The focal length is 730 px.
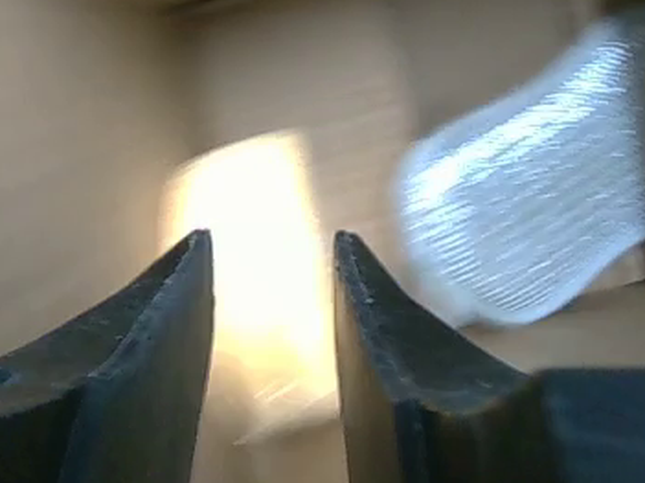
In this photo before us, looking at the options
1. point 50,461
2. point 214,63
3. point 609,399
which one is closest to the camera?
point 609,399

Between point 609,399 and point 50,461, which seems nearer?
point 609,399

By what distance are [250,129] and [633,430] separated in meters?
0.313

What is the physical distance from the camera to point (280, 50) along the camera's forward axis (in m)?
0.334

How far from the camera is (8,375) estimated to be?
3.07 inches

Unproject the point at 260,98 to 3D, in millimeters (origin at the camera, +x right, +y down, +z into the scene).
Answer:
(-30, -68, 336)

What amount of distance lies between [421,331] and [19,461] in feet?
0.176

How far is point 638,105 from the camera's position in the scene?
0.992 feet

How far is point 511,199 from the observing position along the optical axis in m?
0.317

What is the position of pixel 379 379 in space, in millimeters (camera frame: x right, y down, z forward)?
(6, 15, 81)

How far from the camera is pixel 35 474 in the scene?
58 millimetres

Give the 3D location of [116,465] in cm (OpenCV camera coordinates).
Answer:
(-2.3, 2.5, 8.2)

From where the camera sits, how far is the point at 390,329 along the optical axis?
0.095m

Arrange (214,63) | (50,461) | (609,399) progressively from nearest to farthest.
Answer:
(609,399)
(50,461)
(214,63)

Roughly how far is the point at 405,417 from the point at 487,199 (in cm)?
26.4

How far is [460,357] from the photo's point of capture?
0.283 ft

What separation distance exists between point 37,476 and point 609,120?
29.4 cm

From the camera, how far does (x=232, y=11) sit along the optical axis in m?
0.325

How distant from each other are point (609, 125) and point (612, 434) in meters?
0.298

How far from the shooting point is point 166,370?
107 millimetres

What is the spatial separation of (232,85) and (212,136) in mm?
26
